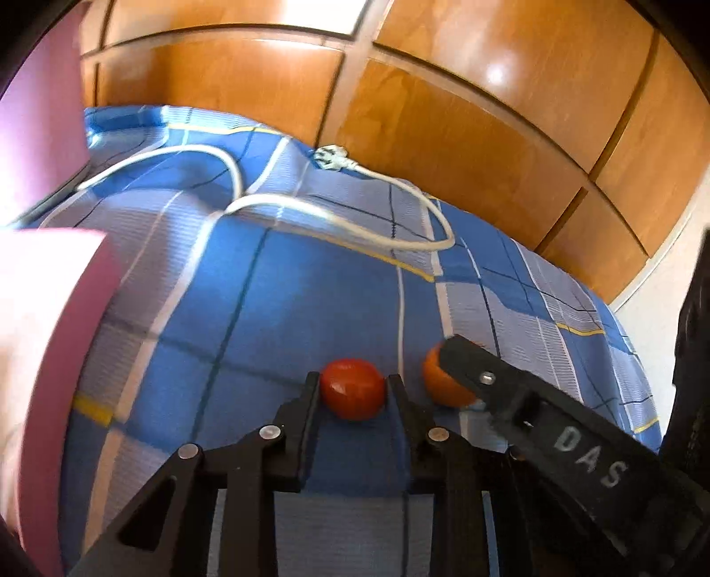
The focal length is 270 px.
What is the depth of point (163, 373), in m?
0.101
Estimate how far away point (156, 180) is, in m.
0.172
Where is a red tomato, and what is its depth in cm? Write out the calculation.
Position in the image: (351, 385)
Edges: (320, 389), (385, 389)
Size in pixels = 385 - 320 = 65 px
Real size ≈ 2.7 cm
Distance = focal length · real size / size in pixels = 270 · 2.7 / 65 = 11.2 cm
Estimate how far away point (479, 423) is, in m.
0.142
